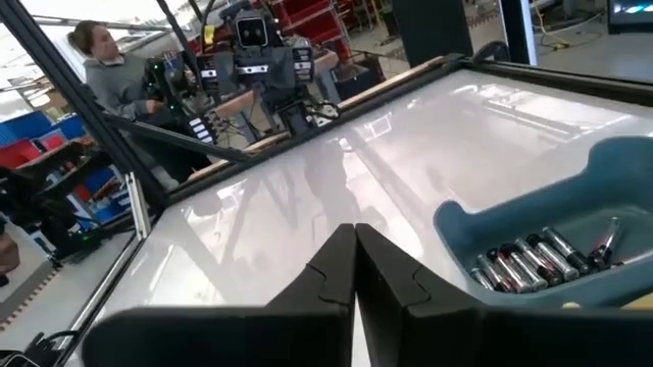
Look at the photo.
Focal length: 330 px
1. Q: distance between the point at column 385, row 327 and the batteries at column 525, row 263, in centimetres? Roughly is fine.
21 centimetres
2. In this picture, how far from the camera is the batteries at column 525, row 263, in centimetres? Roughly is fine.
24 centimetres
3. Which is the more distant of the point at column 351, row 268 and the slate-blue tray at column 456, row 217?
the slate-blue tray at column 456, row 217
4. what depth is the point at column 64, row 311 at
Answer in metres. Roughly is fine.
0.53 metres
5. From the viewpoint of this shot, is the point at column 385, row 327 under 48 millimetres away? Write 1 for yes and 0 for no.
0
